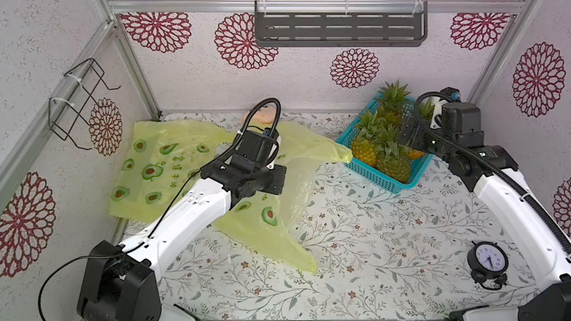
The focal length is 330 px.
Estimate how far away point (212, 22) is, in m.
1.004
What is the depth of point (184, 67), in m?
1.128
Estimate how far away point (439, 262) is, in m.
0.885
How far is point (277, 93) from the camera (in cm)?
122.2
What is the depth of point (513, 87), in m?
1.046
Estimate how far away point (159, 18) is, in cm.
99.1
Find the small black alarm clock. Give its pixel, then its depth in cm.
(486, 261), 85.8 cm
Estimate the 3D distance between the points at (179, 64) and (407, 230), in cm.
89.7
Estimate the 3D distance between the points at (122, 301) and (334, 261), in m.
0.581
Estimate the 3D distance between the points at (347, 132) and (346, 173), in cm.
13.2
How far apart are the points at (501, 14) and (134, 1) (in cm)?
107.8
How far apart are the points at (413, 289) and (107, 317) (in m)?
0.695
